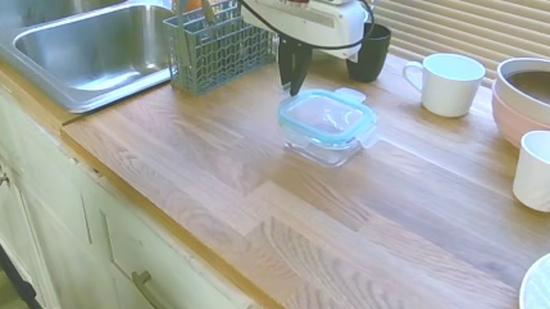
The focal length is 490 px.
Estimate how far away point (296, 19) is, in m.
0.72
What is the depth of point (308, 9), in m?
0.70
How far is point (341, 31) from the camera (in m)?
0.67
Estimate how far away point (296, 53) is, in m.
0.75
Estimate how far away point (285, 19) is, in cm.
73.1
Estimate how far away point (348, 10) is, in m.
0.65
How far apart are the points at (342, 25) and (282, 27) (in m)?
0.11
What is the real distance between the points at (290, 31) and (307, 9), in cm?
4.7
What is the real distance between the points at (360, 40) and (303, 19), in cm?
8.7
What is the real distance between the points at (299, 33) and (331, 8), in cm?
7.9
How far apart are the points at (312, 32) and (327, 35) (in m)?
0.03
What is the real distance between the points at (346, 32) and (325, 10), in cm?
4.4
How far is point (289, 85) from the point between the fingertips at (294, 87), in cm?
1.4
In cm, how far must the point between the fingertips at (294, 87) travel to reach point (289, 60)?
5.2
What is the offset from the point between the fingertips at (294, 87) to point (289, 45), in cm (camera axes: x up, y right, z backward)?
6.4, -1.1, 4.2
